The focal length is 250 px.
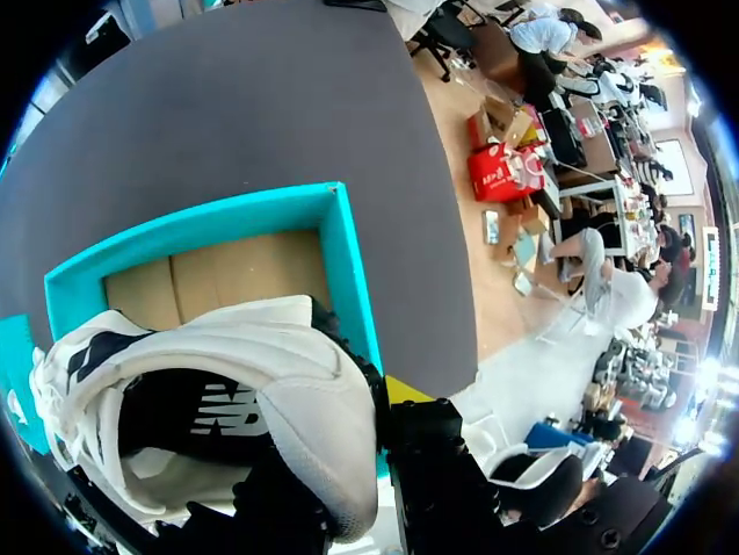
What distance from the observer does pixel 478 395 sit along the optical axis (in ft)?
4.671

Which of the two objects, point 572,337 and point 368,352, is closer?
point 368,352

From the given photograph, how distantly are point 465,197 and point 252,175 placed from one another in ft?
4.323

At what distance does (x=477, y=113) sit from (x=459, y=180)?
498 millimetres

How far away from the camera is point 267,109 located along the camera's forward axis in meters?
0.286

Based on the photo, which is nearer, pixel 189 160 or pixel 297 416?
pixel 297 416

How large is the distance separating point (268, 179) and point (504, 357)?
5.757 feet

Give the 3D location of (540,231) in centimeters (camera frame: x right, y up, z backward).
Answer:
(104.5, 28.7, -122.5)

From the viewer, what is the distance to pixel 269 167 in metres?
0.294

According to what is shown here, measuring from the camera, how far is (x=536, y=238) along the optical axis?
1.314 m

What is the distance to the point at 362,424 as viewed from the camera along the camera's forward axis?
74 mm

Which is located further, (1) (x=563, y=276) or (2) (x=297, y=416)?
(1) (x=563, y=276)

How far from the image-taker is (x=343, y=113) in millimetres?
324

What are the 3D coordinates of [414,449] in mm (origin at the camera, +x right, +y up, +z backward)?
(15, -56, -65)

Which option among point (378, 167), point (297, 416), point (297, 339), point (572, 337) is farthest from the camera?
point (572, 337)

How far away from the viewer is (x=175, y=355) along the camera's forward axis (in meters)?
0.062

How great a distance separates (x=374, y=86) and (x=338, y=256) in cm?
33.8

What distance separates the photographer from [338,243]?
0.718 ft

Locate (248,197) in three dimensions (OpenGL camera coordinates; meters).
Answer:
(-0.091, 0.061, -0.164)

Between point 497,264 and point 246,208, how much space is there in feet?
5.082

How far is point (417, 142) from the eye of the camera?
365 millimetres

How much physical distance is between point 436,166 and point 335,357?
384 mm

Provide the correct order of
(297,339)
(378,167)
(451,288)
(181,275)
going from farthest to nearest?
(451,288), (378,167), (181,275), (297,339)
